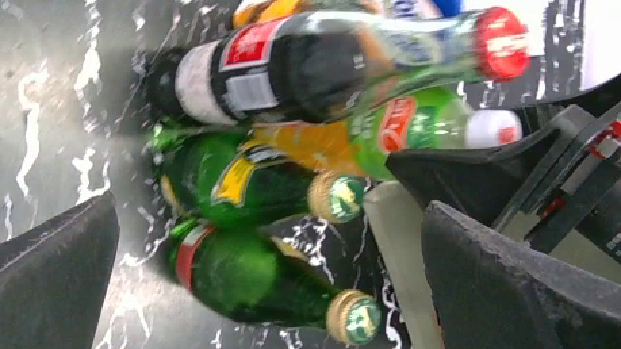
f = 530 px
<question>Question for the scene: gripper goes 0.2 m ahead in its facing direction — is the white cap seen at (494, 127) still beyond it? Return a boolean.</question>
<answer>false</answer>
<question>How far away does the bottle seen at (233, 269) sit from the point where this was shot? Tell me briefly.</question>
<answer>0.347 m or so.</answer>
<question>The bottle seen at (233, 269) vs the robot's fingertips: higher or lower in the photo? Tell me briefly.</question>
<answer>In the photo, the bottle seen at (233, 269) appears lower than the robot's fingertips.</answer>
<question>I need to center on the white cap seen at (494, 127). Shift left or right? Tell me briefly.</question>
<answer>Hmm, right.</answer>
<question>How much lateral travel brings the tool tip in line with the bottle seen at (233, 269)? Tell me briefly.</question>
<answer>Looks like 0.025 m to the left.</answer>
